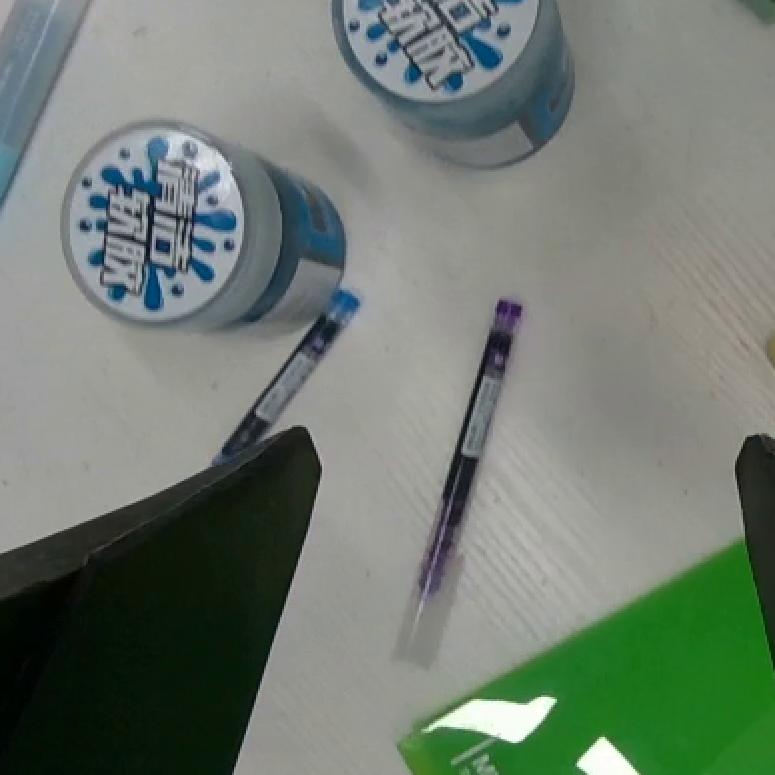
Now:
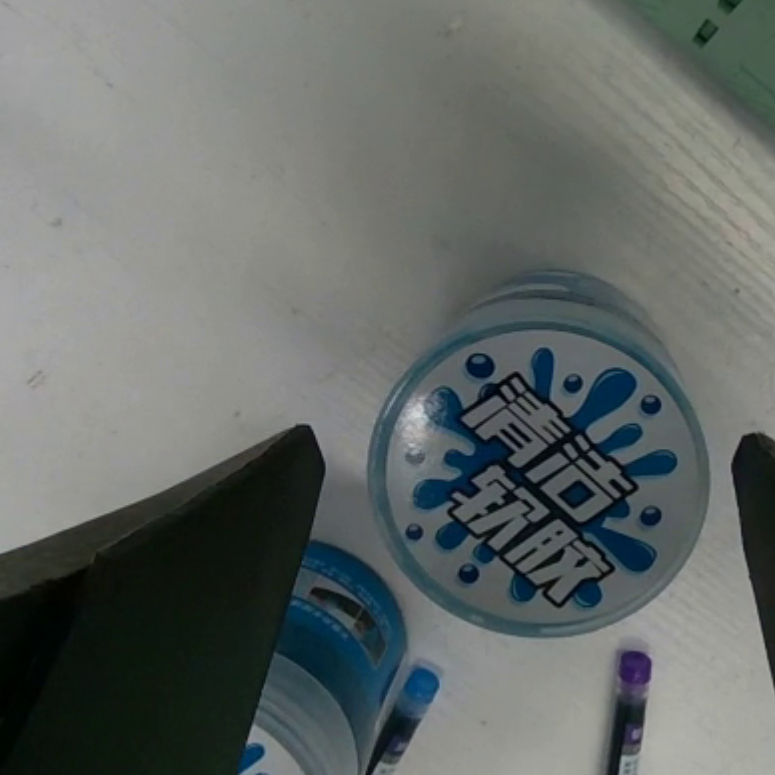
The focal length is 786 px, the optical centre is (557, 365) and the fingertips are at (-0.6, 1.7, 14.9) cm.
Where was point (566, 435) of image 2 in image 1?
out of view
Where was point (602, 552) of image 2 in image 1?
[469, 53]
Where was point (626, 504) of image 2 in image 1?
[489, 21]
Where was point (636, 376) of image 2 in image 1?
out of view
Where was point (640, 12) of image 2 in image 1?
out of view
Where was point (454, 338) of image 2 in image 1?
out of view
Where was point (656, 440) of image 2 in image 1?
out of view
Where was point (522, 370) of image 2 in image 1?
out of view
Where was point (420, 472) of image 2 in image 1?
out of view
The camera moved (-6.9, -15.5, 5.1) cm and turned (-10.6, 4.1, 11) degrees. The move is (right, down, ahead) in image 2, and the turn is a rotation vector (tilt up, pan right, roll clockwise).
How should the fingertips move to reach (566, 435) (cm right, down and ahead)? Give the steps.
In image 1: out of view, so can't triangulate
Depth ≈ 14.3 cm
Right of the camera = (x - centre x) * depth / focal length = (566 - 557) * 14.3 / 786 = 0.2 cm
Down from the camera = (y - centre y) * depth / focal length = (435 - 365) * 14.3 / 786 = 1.3 cm
From the fingertips = (right, down, depth) - fingertips = (0.2, 1.3, 14.3) - (-0.6, 1.7, 14.9) = (0.8, -0.4, -0.6) cm
Would the fingertips close on that exact spot? yes
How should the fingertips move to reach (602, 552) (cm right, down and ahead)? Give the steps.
In image 1: (469, 53)
Lens distortion: small
With the camera's turn undone = (469, 53) rotated by (10.6, -4.1, -11) degrees = (321, -104)
Disparity in y = -104 - 552 = -656 px
Pixels from centre = -104 - 365 = -469 px
Depth = (focal length * move down - pixels from centre * move ahead) / disparity = (786 * (-15.5) - (-469) * 5.1) / (-656) = (-12183 - (-2391.9)) / (-656) = -9791.1 / (-656) = 14.9 cm
Right of the camera = (x - centre x) * depth / focal length = (602 - 557) * 14.9 / 786 = 0.9 cm
Down from the camera = (y - centre y) * depth / focal length = (552 - 365) * 14.9 / 786 = 3.5 cm
From the fingertips = (right, down, depth) - fingertips = (0.9, 3.5, 14.9) - (-0.6, 1.7, 14.9) = (1.5, 1.8, 0.0) cm
Would the fingertips close on that exact spot? maybe
